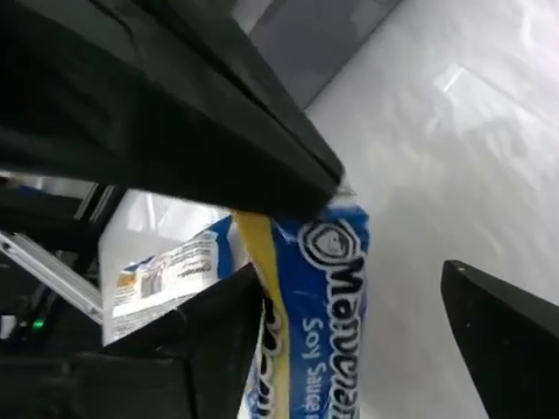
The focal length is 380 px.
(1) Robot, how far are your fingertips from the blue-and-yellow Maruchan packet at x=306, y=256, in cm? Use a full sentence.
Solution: From the fingertips, the distance to the blue-and-yellow Maruchan packet at x=306, y=256 comes to 3.2 cm.
